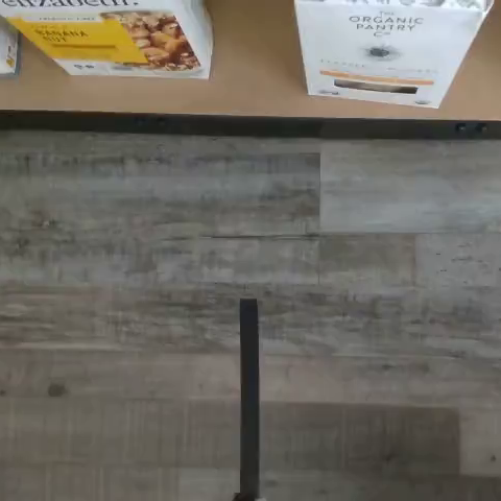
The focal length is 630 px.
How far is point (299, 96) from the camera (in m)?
0.577
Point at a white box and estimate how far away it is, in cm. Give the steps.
Position in the image: (385, 51)
Edge pixels: (303, 53), (466, 53)
Size in pixels = 466 - 303 = 163 px
Real size: about 11.9 cm
Depth = focal length * real size / size in pixels = 630 * 11.9 / 163 = 46.0 cm
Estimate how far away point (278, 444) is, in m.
0.627
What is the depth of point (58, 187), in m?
0.658
